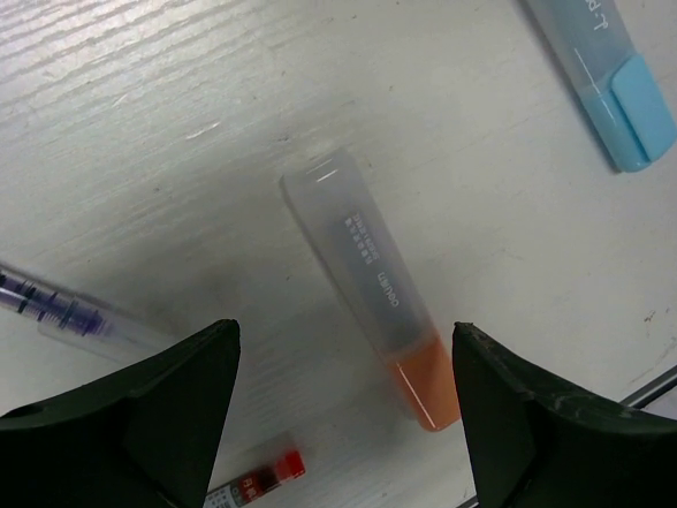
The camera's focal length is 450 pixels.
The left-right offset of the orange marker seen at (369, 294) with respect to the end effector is 8 mm right.
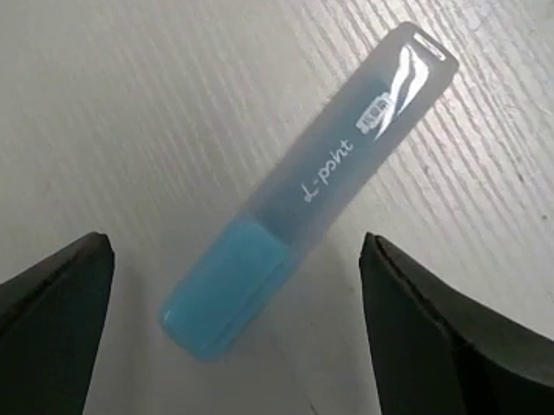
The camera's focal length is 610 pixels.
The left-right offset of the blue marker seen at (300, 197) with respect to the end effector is 18 mm right.
